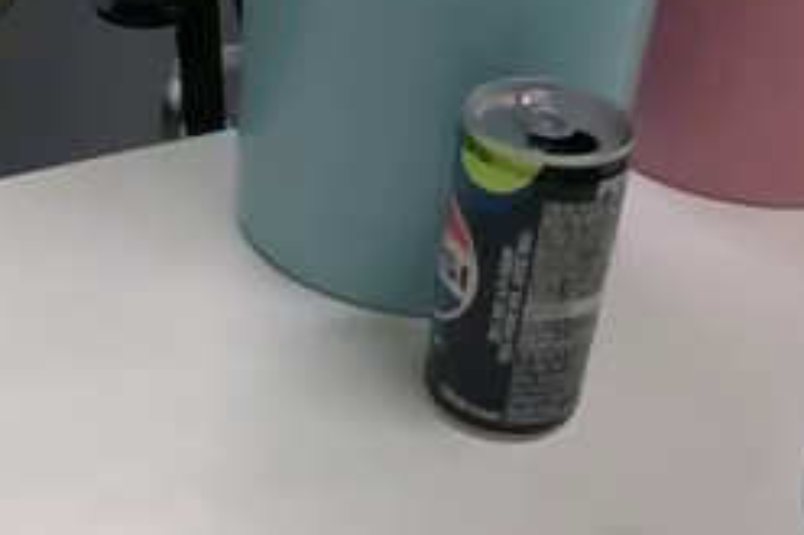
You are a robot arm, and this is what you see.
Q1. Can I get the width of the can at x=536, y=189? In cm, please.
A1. 5.0 centimeters.

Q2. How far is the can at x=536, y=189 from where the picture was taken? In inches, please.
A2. 14.3 inches.

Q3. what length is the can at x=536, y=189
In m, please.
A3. 0.113 meters.

